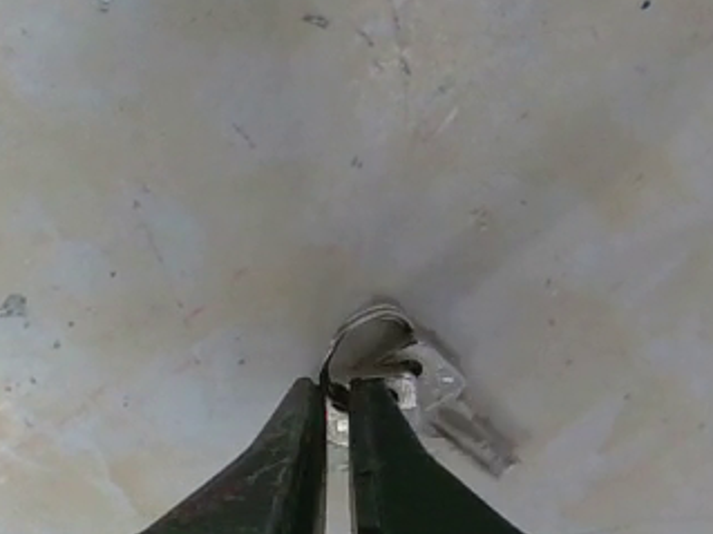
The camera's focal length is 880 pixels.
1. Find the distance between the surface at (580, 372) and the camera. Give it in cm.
16.3
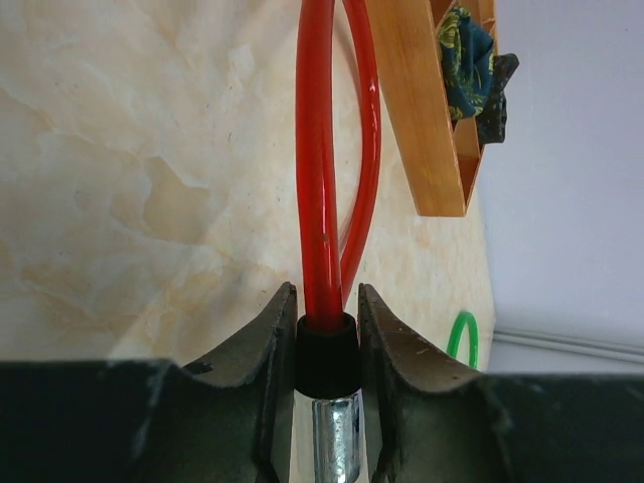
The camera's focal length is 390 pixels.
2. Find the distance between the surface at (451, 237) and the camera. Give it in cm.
52.9
